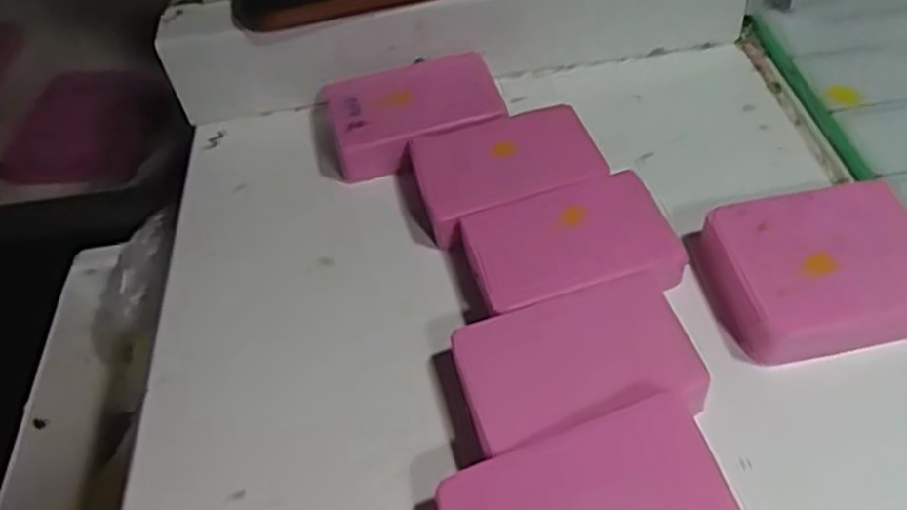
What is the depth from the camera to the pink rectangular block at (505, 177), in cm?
29.0
